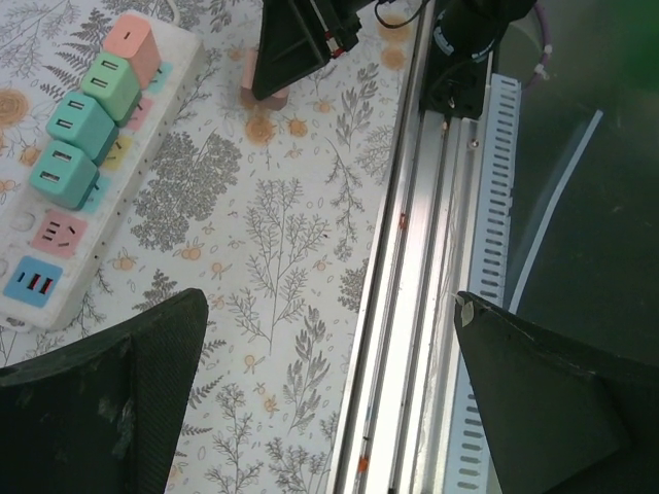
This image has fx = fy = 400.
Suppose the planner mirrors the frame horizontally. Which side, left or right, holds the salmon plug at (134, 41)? right
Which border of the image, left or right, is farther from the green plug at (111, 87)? right
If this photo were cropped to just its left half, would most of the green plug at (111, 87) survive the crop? yes
